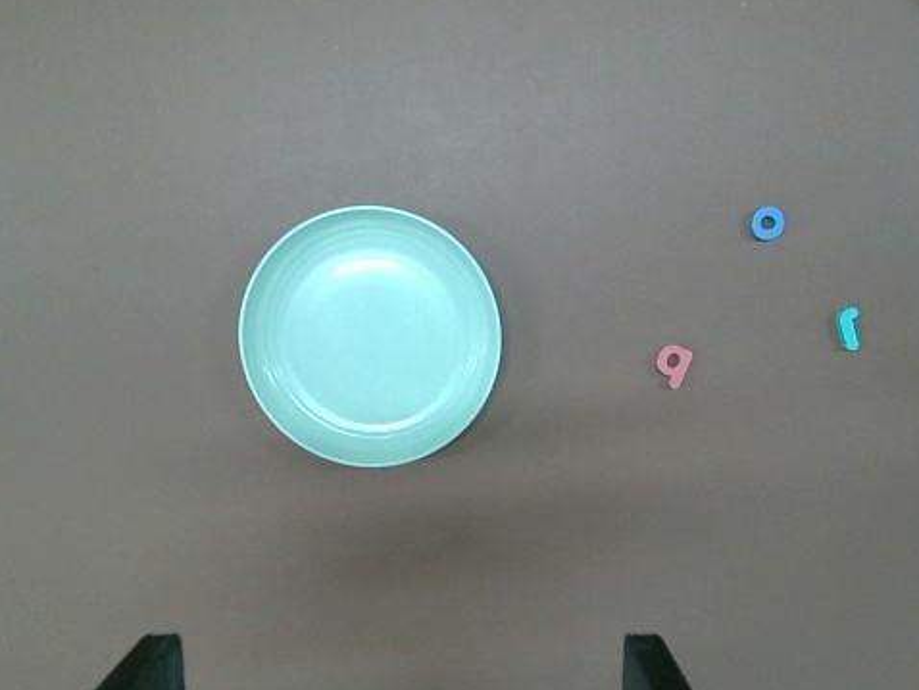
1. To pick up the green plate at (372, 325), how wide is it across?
~19.7 centimetres.
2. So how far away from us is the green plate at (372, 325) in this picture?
~58.0 centimetres.
